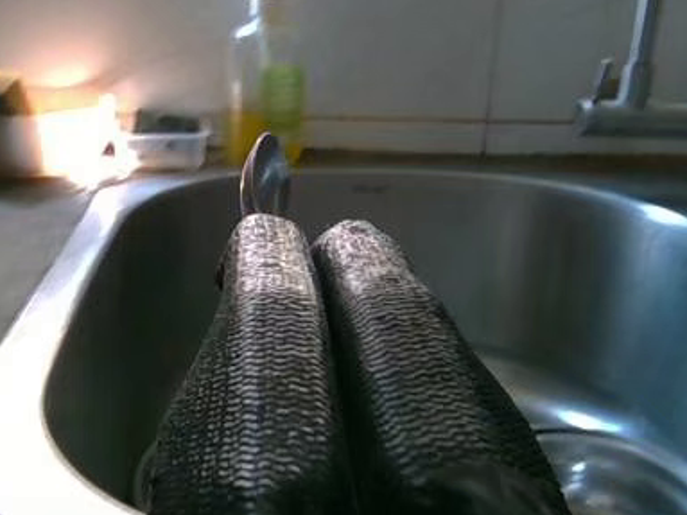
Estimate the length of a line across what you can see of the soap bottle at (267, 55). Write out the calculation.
Actual size ≈ 5.5 cm
Edges: (232, 54), (297, 56)
Apparent size = √((297 - 232)² + (56 - 54)²) = 65 px
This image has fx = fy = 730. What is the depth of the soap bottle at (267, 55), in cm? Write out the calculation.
Distance from the camera = focal length × actual size / apparent size = 730 × 5.5 / 65 = 61.8 cm
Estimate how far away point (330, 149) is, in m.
0.693
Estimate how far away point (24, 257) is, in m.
0.440
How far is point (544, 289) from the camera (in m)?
0.618
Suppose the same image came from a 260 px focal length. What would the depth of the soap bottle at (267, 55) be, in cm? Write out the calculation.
Distance from the camera = focal length × actual size / apparent size = 260 × 5.5 / 65 = 22.0 cm
